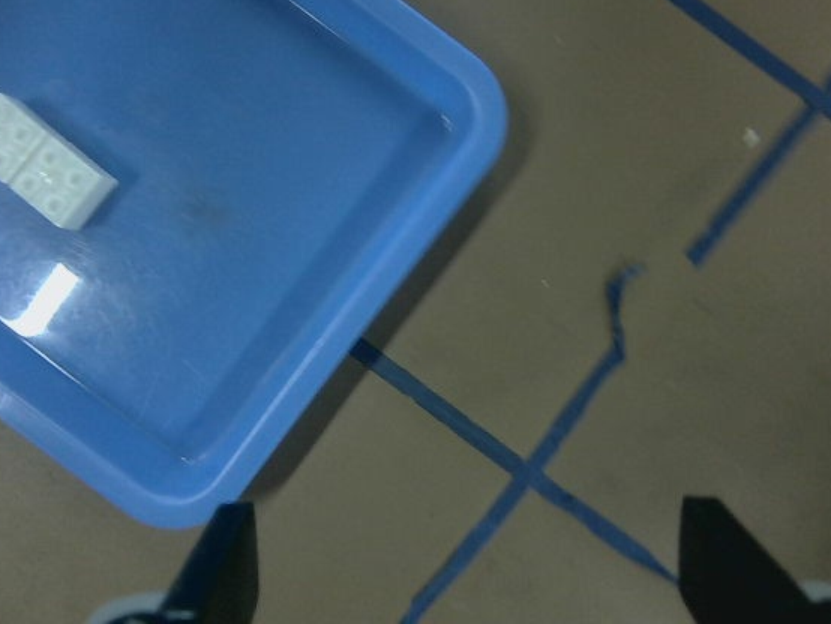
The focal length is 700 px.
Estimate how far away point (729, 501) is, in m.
0.346
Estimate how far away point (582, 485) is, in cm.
34.7
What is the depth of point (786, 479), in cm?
34.5
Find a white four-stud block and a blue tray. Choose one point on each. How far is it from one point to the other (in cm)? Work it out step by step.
White four-stud block: at (14, 144), depth ≈ 32.8 cm
Blue tray: at (291, 129), depth ≈ 34.5 cm
Difference in the image plane ≈ 12.9 cm
Depth difference = 34.5 - 32.8 = 1.7 cm
Total distance = √(difference in the image plane² + depth difference²) = √(12.9² + 1.7²) = 13.0 cm
